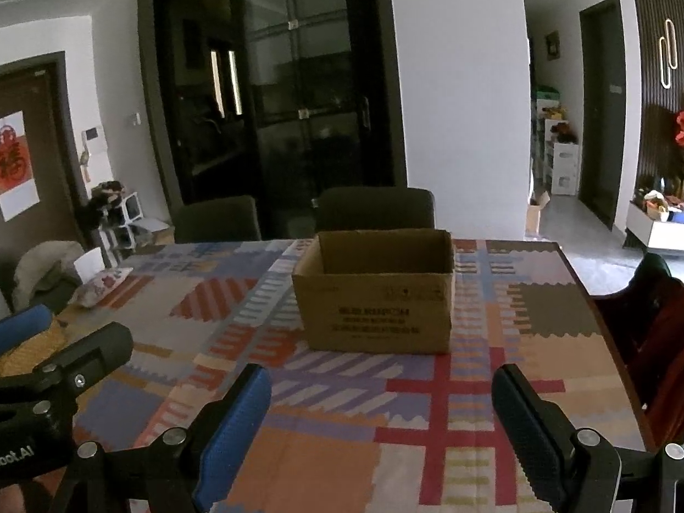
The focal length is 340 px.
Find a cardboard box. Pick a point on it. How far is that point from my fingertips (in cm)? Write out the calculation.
Where the fingertips would meet: pixel (384, 366), depth ≈ 12.9 cm
Cardboard box: pixel (371, 290), depth ≈ 46.2 cm
Ahead = object depth − fingertip depth = 46.2 − 12.9 = 33.3 cm
Right of the fingertips ≈ -1.5 cm
Down from the fingertips ≈ -1.4 cm
Total distance = √(ahead² + right² + down²) = √(33.3² + (-1.5)² + (-1.4)²) = 33.4 cm
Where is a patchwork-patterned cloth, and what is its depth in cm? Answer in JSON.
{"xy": [381, 486], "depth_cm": 33.3}
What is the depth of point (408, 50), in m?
1.262
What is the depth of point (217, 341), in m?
0.583
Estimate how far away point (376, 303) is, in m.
0.473
